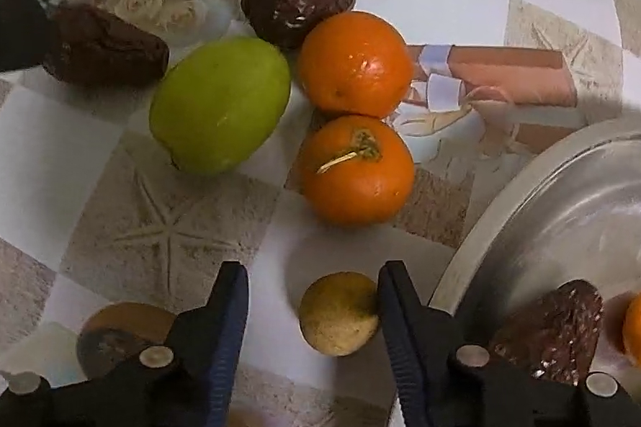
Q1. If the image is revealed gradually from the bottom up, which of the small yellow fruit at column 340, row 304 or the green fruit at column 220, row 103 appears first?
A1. the small yellow fruit

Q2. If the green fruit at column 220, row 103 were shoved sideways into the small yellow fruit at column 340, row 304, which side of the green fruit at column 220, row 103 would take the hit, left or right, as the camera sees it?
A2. right

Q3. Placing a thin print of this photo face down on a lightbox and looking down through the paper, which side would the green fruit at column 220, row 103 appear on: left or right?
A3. right

